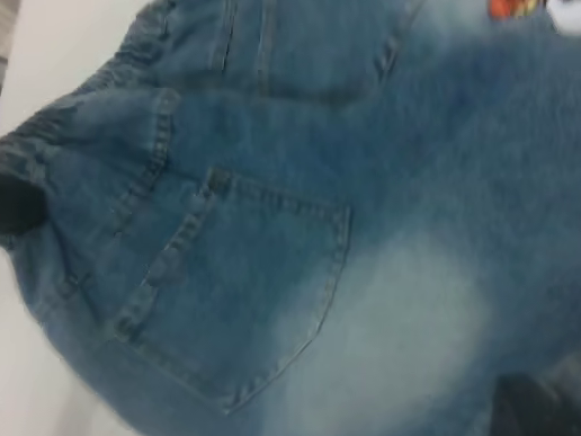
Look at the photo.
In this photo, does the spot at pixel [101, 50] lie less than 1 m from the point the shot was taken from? Yes
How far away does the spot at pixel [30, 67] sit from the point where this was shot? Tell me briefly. Maybe 0.864 m.
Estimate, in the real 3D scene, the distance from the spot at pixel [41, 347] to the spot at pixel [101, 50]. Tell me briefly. Straight line: 0.307 m.
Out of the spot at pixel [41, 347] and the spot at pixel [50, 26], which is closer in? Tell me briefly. The spot at pixel [41, 347] is the nearer one.
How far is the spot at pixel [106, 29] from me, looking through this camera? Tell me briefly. 0.726 m.
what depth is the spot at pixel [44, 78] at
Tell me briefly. Looks like 0.818 m.
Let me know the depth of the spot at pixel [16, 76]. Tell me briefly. Somewhere near 0.901 m.
